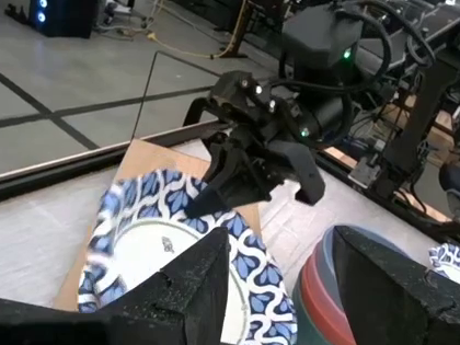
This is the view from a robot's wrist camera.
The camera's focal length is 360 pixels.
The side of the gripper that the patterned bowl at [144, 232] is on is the left.
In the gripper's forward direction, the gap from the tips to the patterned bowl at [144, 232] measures nineteen centimetres.
